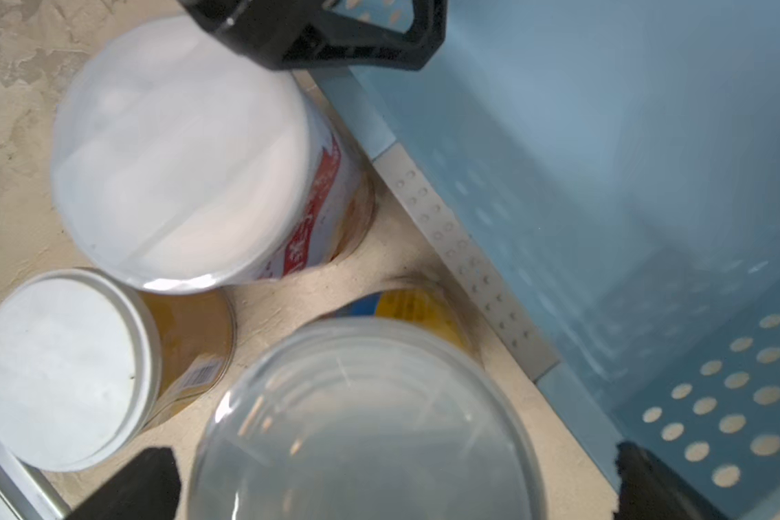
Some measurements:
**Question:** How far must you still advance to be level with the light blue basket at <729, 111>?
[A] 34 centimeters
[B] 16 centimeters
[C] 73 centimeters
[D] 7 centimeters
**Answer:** [B] 16 centimeters

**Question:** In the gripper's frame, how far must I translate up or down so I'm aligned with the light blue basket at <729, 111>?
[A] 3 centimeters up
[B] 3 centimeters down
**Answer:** [A] 3 centimeters up

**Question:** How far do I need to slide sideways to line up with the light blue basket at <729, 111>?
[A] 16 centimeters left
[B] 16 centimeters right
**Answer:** [B] 16 centimeters right

